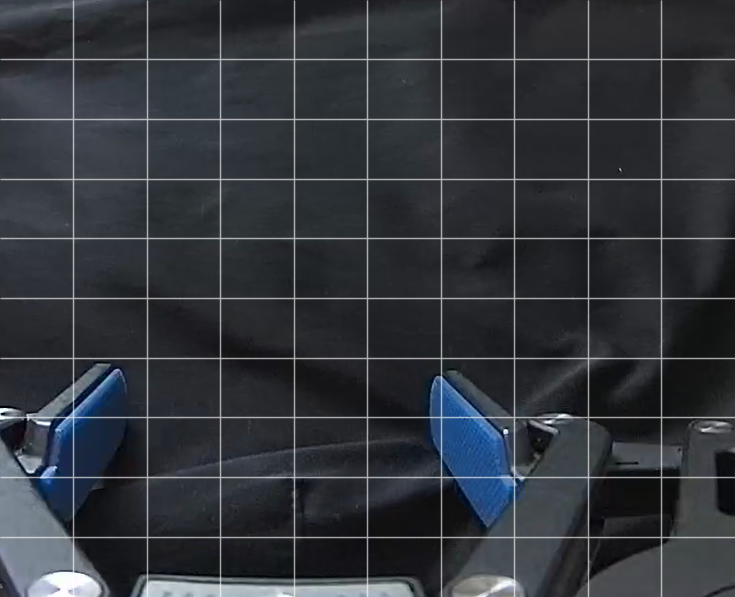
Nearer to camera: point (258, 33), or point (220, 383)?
Point (220, 383).
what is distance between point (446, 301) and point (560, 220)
Roughly 4.3 centimetres.
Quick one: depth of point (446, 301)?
Roughly 17.2 centimetres.
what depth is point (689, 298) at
Roughly 16.9 centimetres.
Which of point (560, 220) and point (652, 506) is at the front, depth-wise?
Point (652, 506).
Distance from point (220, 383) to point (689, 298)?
Roughly 11.6 centimetres.
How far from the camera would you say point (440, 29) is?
Roughly 25.6 centimetres.
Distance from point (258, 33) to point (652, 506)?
Roughly 22.2 centimetres.
